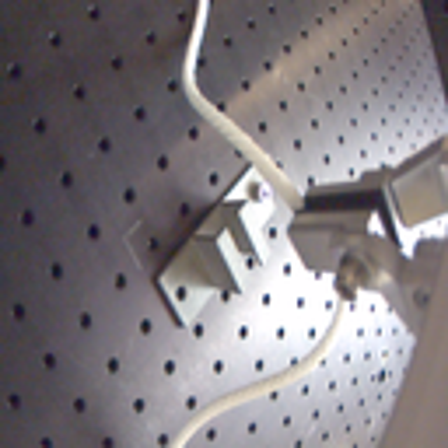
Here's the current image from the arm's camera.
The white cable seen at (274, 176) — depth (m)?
0.15 m
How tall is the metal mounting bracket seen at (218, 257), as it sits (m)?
0.03 m
